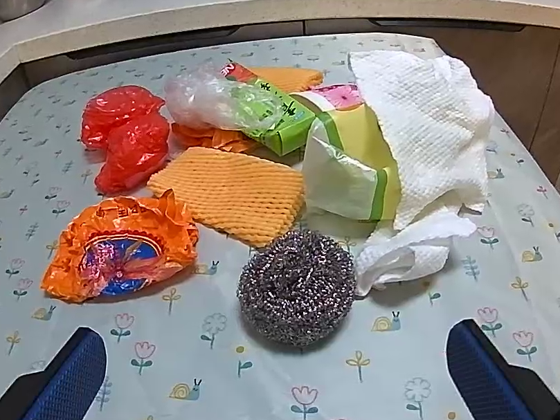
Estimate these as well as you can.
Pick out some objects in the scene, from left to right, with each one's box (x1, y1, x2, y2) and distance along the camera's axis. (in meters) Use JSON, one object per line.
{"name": "orange plastic wrapper", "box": [41, 190, 198, 303], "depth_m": 0.319}
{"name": "red plastic bag", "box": [80, 86, 165, 149], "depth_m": 0.416}
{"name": "red plastic bag", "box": [95, 113, 170, 195], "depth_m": 0.372}
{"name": "clear plastic bag", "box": [164, 65, 282, 134], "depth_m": 0.372}
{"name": "orange plastic wrapper", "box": [172, 122, 258, 153], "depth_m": 0.400}
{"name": "green tissue package", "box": [220, 62, 314, 156], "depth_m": 0.363}
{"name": "steel wool scrubber", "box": [237, 229, 354, 349], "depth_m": 0.247}
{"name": "white paper towel", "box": [350, 51, 494, 231], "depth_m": 0.310}

